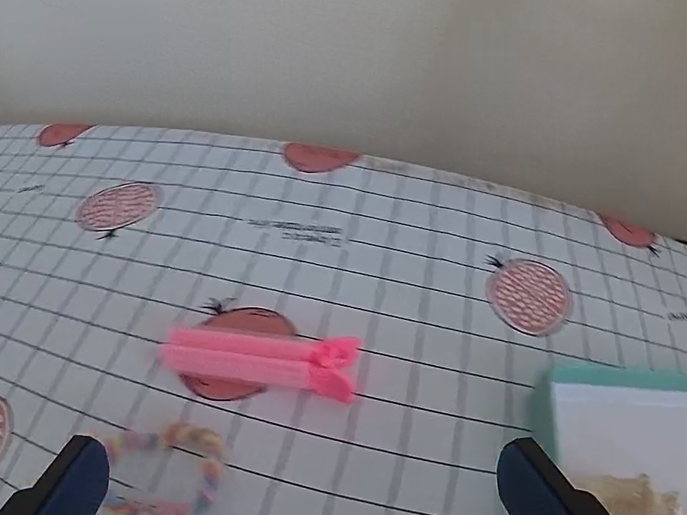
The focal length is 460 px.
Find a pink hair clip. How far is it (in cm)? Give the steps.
Location: (295, 363)
Edges: (160, 348), (344, 369)
Apparent span = √((344 − 160)² + (369 − 348)²) = 185 px
Real span ≈ 10.0 cm
Depth = focal length × real span / apparent span = 460 × 10.0 / 185 = 24.9 cm
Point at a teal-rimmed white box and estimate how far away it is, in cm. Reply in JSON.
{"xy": [662, 381], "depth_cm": 21.7}
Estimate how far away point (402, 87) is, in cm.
37.9
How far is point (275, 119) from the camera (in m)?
0.44
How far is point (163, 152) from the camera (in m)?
0.40
